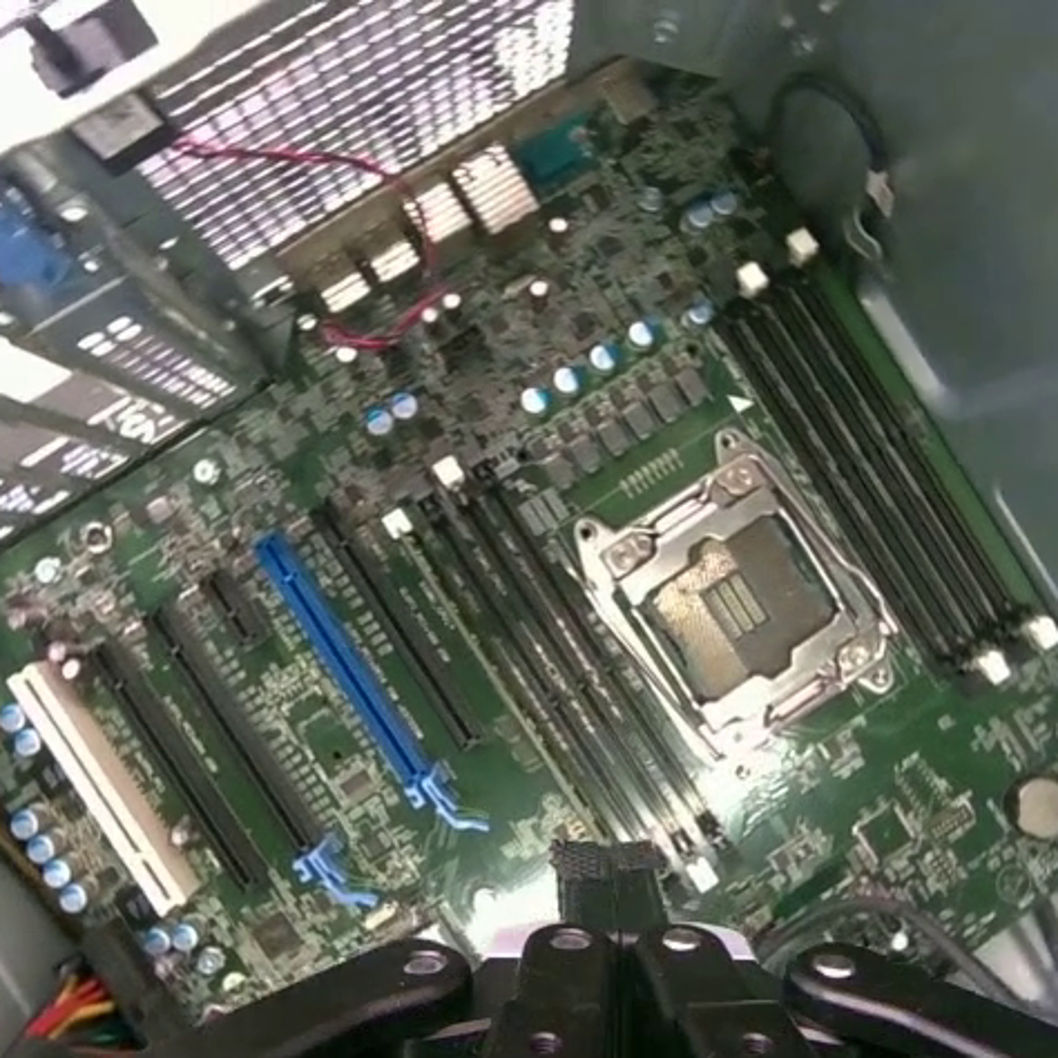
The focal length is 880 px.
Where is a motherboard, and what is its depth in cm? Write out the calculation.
Position in the image: (621, 556)
Edges: (136, 934), (927, 423)
Size in pixels = sqrt((927 - 136)**2 + (934 - 423)**2) = 942 px
True size ~ 31.1 cm
Depth = focal length * true size / size in pixels = 880 * 31.1 / 942 = 29.1 cm
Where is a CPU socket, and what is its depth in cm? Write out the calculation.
Position in the image: (751, 619)
Edges: (645, 671), (826, 532)
Size in pixels = sqrt((826 - 645)**2 + (671 - 532)**2) = 228 px
True size ~ 7.6 cm
Depth = focal length * true size / size in pixels = 880 * 7.6 / 228 = 29.3 cm
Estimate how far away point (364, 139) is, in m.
0.23
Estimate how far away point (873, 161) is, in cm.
25.1
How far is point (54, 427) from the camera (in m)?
0.22
